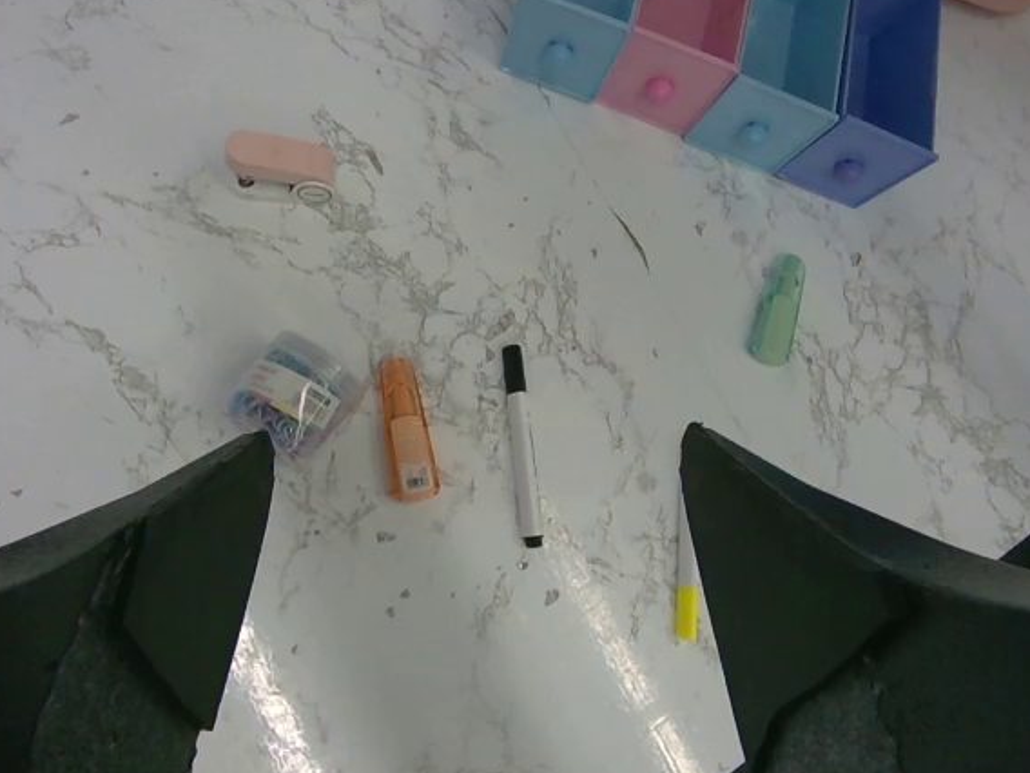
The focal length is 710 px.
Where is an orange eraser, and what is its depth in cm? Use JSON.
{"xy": [412, 467], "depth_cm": 40.6}
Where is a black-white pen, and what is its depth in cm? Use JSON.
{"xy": [514, 354], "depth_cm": 44.4}
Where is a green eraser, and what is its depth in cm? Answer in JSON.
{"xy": [771, 340], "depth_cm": 47.8}
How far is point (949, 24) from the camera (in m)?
0.619
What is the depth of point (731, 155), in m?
0.524
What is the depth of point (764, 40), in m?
0.564
